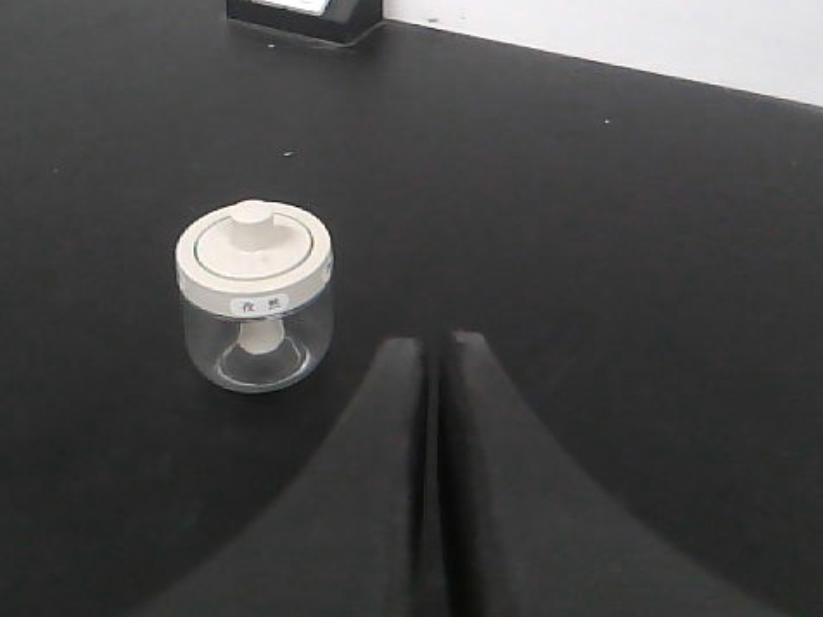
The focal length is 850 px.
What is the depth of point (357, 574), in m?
0.068
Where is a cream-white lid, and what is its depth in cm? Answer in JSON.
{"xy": [253, 258], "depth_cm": 43.4}
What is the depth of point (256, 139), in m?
0.705
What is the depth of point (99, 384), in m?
0.470
